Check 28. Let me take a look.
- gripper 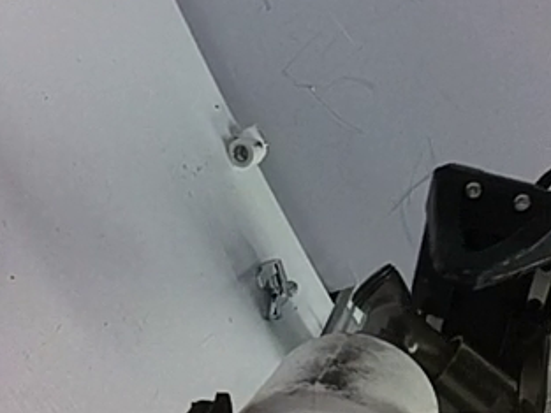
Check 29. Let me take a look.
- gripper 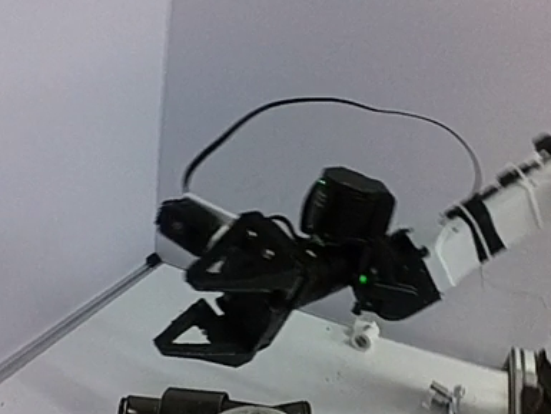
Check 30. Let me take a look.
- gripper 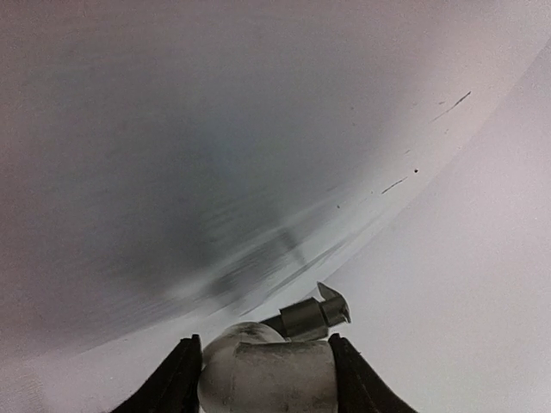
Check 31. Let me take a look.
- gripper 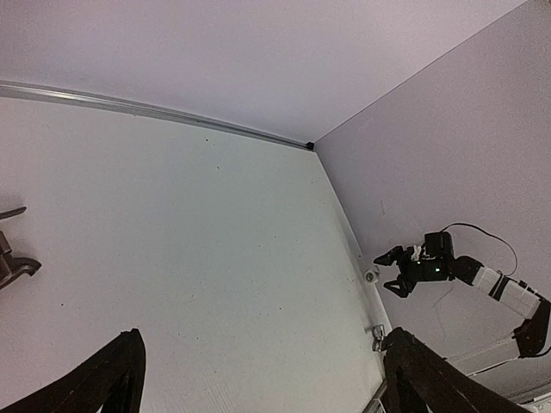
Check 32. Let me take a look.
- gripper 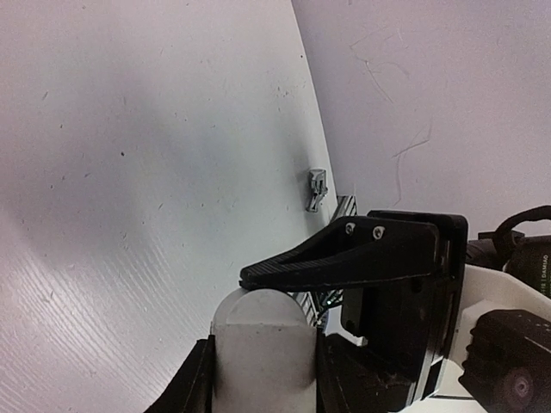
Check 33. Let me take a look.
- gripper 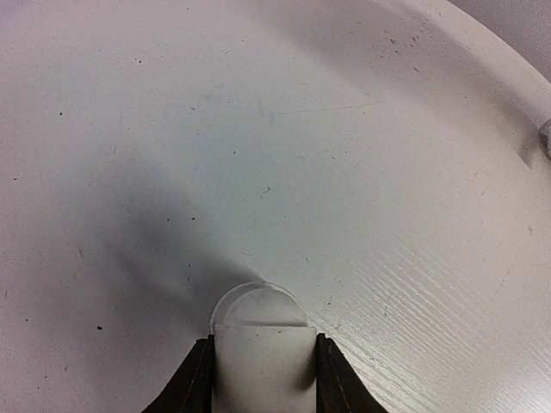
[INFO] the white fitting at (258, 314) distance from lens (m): 0.083
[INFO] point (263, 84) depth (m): 0.179
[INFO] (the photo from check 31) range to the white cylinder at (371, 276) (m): 0.787
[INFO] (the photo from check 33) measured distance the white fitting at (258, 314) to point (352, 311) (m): 0.070
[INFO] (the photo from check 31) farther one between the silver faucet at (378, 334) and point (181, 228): silver faucet at (378, 334)
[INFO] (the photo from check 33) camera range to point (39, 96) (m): 0.176
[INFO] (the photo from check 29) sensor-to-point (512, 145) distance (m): 0.692
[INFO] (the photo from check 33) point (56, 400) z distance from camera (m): 0.107
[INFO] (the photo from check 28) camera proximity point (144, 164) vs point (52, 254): point (52, 254)
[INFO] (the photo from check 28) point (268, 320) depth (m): 0.733
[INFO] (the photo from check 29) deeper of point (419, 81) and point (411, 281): point (419, 81)
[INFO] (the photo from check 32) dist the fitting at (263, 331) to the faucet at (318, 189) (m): 0.445
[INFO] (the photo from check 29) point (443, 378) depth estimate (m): 0.745
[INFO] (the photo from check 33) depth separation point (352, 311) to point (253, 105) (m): 0.039
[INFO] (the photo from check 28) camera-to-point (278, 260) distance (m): 0.744
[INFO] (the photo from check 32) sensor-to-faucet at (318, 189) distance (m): 0.510
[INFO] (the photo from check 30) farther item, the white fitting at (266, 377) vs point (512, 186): point (512, 186)
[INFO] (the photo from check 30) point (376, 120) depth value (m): 0.079
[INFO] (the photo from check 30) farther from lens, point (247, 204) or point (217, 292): point (217, 292)
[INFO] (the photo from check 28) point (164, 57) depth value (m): 0.727
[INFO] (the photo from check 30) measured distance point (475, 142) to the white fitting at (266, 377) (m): 0.358
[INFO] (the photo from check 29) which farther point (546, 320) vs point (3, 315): point (546, 320)
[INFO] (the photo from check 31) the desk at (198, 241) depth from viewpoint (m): 0.449
